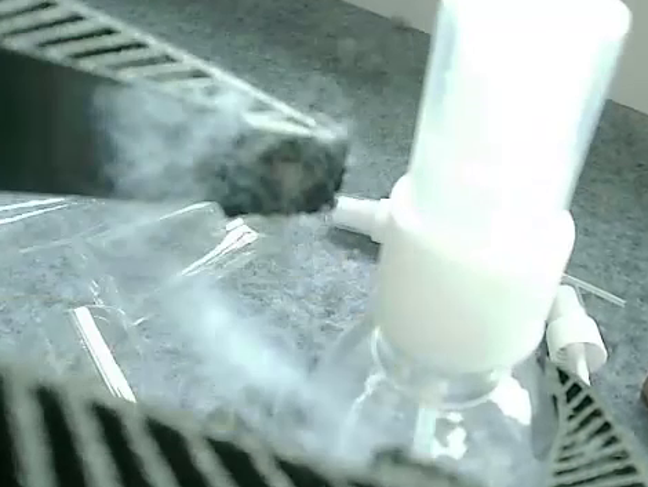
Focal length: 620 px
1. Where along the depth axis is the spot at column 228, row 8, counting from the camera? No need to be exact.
20 inches.
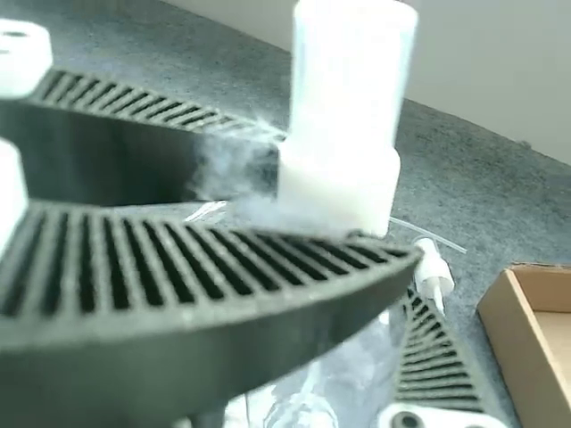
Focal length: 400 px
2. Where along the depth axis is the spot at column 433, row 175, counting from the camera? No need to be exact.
15 inches.
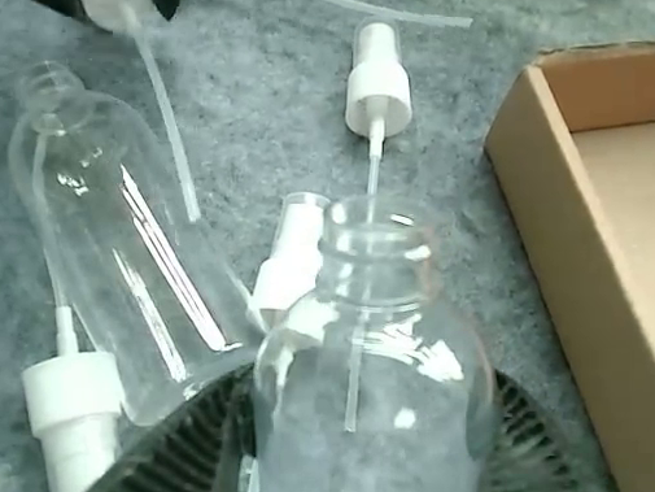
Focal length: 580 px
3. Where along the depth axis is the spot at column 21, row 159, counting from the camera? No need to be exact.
8 inches.
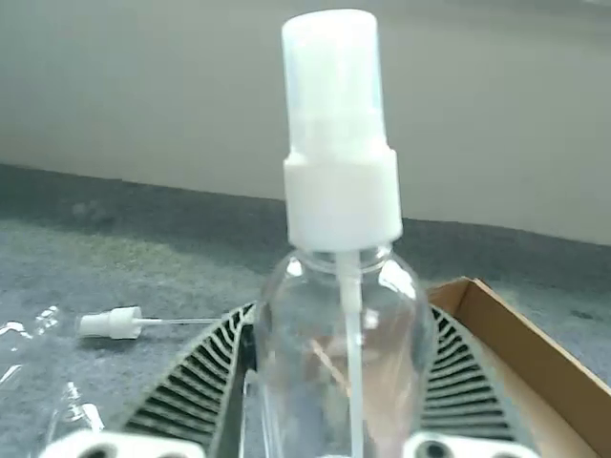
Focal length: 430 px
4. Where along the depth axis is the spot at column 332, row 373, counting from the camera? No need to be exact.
4 inches.
